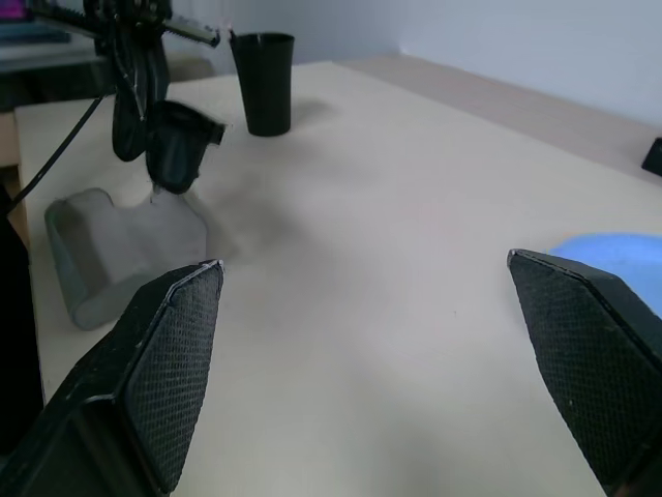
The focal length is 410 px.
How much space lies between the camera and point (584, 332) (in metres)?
0.072

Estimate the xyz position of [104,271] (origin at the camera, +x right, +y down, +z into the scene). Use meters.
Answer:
(-0.156, 0.019, 0.281)

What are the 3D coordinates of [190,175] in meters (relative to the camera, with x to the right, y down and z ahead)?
(-0.090, -0.045, 0.266)

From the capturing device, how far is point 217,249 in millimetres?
346

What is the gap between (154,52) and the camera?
25.9 centimetres

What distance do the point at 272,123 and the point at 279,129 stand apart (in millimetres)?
14

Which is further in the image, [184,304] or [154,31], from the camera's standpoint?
[154,31]

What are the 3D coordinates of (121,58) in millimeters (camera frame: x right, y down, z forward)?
(-126, -113, 245)

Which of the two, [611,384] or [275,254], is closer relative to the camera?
[611,384]

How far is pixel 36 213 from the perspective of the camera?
15.33 inches

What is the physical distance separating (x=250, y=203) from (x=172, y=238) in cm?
8.3

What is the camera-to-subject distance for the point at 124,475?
0.059 m

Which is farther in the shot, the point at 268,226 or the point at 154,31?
the point at 268,226

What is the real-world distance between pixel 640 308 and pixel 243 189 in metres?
0.387

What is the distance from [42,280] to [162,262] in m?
0.095

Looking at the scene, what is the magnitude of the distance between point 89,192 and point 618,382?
0.401 meters

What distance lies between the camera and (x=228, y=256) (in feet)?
1.109

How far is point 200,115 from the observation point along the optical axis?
0.787 ft

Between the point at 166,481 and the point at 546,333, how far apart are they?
77mm

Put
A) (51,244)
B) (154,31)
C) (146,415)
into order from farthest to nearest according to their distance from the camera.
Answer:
(51,244), (154,31), (146,415)

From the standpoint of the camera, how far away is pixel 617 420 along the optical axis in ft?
0.210

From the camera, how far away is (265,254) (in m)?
0.340

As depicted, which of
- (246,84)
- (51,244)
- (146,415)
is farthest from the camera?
(246,84)
